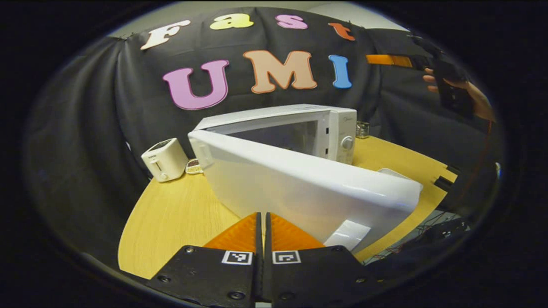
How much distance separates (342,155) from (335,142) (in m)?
0.060

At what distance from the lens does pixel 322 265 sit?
2.39 inches

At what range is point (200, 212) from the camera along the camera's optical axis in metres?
0.373

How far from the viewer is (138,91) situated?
496mm

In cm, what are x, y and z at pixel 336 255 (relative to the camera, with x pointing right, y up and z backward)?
(3.7, -6.4, -6.7)

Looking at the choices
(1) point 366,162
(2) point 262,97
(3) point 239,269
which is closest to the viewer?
(3) point 239,269

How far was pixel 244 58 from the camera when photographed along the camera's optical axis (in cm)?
61.4

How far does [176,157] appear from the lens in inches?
22.57

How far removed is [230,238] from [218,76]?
2.412 ft

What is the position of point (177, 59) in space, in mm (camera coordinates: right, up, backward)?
(-431, 499, -510)

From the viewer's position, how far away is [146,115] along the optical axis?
1.857 feet

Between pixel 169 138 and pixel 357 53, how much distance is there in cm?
121.3

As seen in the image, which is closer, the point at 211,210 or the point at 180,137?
the point at 211,210

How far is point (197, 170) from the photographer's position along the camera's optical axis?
59.5 centimetres

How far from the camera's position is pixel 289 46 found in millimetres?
644

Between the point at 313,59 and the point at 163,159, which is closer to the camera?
the point at 163,159

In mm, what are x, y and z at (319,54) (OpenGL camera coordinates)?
(259, 619, -693)

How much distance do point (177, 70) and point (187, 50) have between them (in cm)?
12.6

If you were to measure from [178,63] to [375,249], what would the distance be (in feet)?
3.221

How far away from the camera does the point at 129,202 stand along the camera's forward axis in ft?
1.638

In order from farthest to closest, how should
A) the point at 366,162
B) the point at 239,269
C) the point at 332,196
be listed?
1. the point at 366,162
2. the point at 332,196
3. the point at 239,269

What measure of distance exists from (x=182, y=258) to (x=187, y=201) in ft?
1.431

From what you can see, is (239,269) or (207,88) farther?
(207,88)
